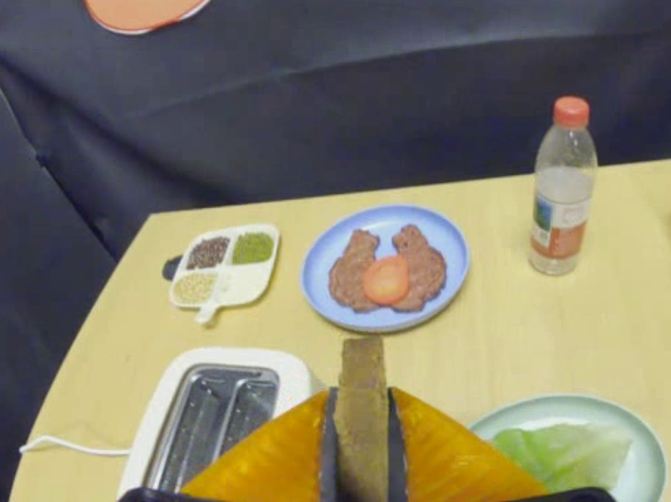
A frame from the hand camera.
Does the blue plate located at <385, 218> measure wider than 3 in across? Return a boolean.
True
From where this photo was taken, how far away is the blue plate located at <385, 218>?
~59.6 cm
